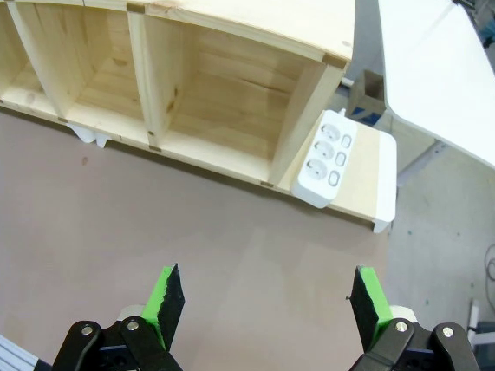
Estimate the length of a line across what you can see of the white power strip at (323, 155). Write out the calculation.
Physical size ~ 6.9 cm
Edge pixels: (308, 149), (346, 165)
Size in the image = sqrt((346 - 308)**2 + (165 - 149)**2) = 41 px
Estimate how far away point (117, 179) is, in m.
0.521
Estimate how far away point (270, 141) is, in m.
0.527
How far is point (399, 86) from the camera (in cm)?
80.4
